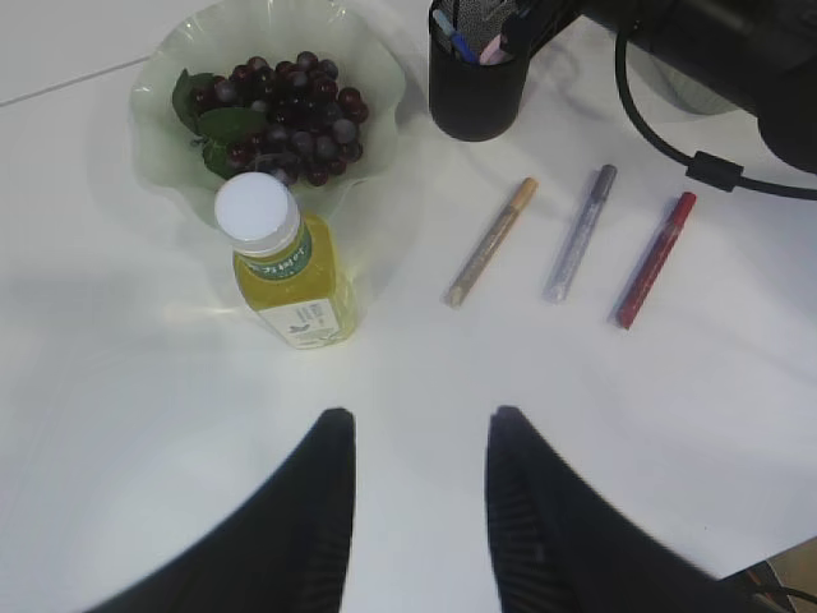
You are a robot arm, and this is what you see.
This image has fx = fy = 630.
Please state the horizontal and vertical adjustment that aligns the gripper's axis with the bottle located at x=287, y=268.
71 millimetres left and 44 millimetres down.
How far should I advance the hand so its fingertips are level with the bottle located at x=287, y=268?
Approx. 228 millimetres.
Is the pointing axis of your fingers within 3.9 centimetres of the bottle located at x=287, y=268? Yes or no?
No.
